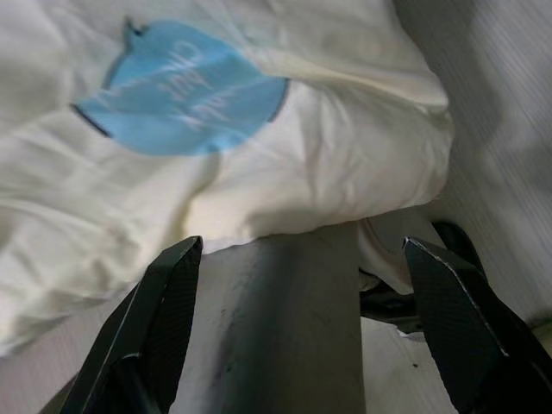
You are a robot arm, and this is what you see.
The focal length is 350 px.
**What's the z-distance of the surface at column 481, row 368 from the camera? I need it in m. Round it. Return JSON.**
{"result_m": 0.07}

**Which one is closer to the lens, the surface at column 109, row 334 or the surface at column 354, row 156, in this image? Return JSON.**
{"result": "surface at column 109, row 334"}

**what is distance of the surface at column 211, row 187 to the camera
I need it in m. Round it. Return JSON.**
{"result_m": 0.15}

**The surface at column 516, row 206 from the surface at column 109, row 334, distance? I need it in m. Round it. Return JSON.**
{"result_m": 0.53}

**the depth at the surface at column 128, row 317? I need it in m. Round it. Return JSON.**
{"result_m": 0.07}

**how far away is the surface at column 175, row 352 from the camera in this shot
I need it in m. Round it. Return JSON.**
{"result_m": 0.08}

